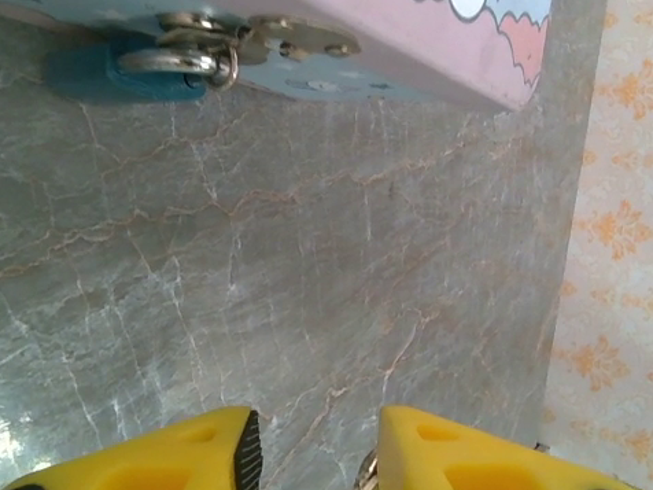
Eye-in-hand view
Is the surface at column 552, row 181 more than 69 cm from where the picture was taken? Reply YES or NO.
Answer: NO
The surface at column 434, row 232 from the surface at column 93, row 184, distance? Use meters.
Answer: 0.193 m
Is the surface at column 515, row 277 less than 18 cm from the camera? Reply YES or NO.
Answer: NO
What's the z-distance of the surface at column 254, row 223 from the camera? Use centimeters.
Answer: 17.4 cm
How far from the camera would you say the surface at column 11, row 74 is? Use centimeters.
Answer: 10.8 cm
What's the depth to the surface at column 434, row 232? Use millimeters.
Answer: 284 mm
